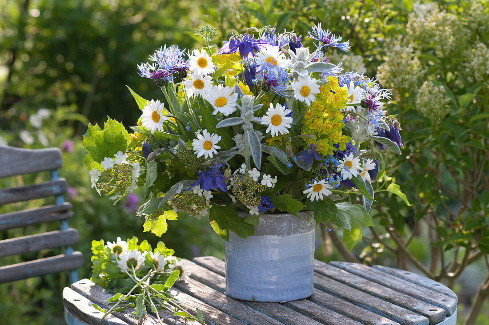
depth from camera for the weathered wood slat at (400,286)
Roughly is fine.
about 120 cm
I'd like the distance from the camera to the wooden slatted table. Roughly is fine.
about 110 cm
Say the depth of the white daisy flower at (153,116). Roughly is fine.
about 99 cm
